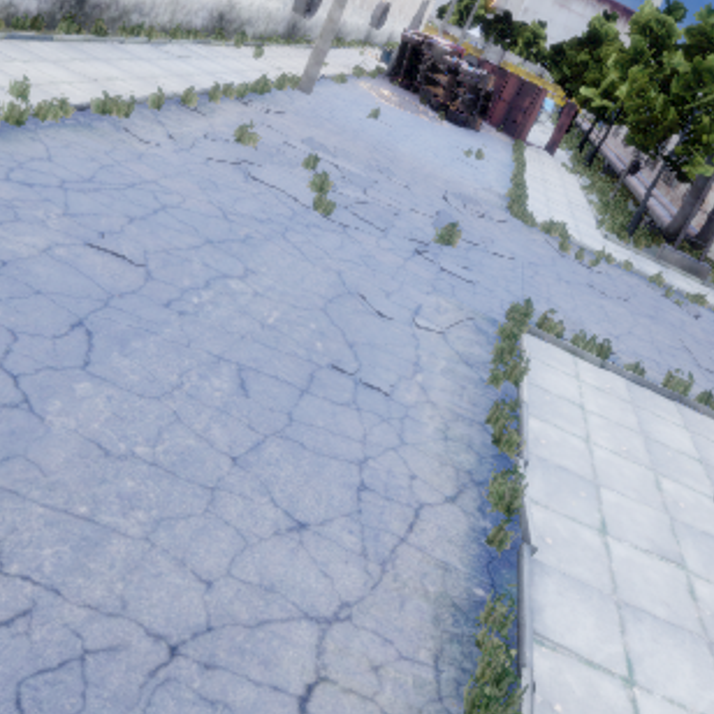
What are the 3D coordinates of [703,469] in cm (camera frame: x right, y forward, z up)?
(517, 1087, -165)

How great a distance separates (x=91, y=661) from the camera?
206 inches

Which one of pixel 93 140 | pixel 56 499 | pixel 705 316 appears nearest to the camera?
pixel 56 499

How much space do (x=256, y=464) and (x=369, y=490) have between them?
1114 millimetres

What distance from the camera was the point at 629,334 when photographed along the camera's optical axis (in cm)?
1524

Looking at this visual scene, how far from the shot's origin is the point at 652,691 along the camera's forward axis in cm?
665

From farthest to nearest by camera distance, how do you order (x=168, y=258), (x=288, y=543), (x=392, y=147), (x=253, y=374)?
1. (x=392, y=147)
2. (x=168, y=258)
3. (x=253, y=374)
4. (x=288, y=543)

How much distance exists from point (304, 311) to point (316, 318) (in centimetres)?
19

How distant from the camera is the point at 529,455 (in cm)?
929

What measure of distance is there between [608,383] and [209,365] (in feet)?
23.0

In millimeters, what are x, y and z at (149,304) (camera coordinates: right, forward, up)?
(-2295, 8992, 675)

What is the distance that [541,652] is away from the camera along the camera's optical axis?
21.6ft

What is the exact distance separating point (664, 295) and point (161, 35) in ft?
56.0

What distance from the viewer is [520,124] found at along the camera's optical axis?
123 feet

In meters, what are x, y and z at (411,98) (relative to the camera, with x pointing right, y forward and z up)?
(2.68, 35.30, 12.86)

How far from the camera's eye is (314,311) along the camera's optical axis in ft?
34.2

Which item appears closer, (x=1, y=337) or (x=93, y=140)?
(x=1, y=337)

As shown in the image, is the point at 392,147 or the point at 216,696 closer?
the point at 216,696

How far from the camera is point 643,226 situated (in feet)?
83.3

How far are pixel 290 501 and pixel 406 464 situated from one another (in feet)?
5.16

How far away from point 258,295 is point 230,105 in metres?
10.5

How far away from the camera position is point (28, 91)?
42.8 feet

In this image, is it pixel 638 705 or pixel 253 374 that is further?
pixel 253 374
